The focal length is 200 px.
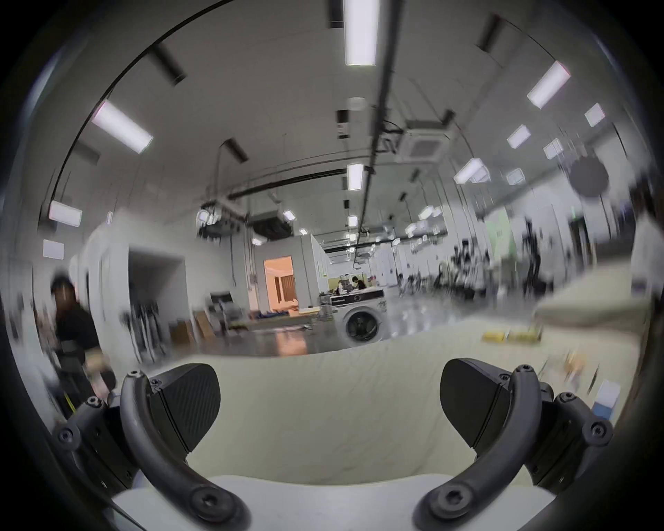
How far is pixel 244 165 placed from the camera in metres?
5.647

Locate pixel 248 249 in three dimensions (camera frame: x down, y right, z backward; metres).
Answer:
(-0.606, -3.122, -6.890)

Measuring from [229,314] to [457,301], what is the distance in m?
6.808

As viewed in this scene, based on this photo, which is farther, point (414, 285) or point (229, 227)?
point (414, 285)

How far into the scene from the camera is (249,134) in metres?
4.373

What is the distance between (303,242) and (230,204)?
3.275 metres

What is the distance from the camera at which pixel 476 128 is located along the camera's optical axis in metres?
4.248

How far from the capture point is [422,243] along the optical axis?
8150 mm

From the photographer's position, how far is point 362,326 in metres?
2.167

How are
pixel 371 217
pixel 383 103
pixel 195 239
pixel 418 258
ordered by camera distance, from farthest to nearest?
pixel 371 217 → pixel 418 258 → pixel 195 239 → pixel 383 103

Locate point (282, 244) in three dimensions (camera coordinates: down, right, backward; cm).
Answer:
(-82.1, -191.0, -733.6)

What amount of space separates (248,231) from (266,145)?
3271 millimetres

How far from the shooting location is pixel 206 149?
4.377 meters

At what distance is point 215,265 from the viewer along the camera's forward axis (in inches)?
234.46

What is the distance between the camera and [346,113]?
13.811 feet

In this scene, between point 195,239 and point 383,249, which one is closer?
point 195,239

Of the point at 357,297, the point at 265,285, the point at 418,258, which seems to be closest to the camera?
the point at 357,297

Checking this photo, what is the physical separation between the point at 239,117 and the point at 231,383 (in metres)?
5.524

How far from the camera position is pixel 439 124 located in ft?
8.881

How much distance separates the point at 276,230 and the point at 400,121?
5.291 m

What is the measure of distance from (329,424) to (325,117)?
5864mm

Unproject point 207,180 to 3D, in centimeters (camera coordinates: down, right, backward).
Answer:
(-310.4, -452.8, -578.6)

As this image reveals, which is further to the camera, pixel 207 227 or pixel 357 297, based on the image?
pixel 207 227
